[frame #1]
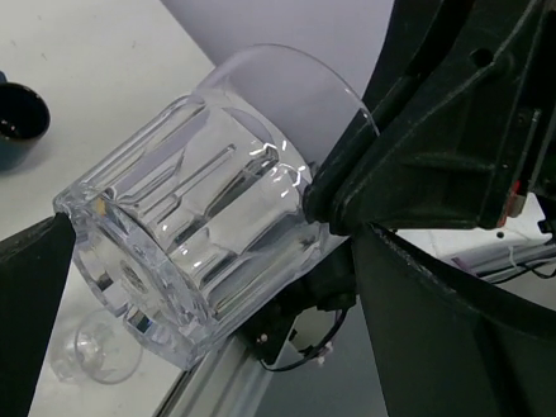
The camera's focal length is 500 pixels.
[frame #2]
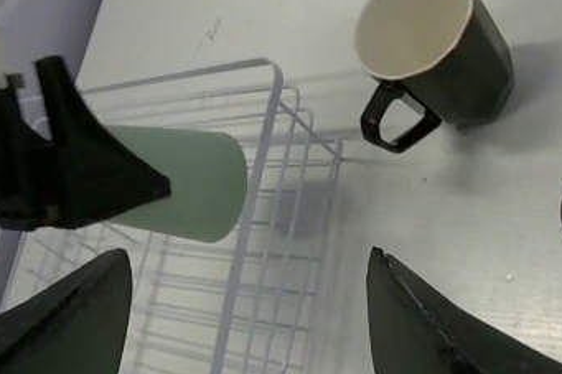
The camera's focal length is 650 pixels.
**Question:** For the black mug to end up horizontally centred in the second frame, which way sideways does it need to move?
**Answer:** left

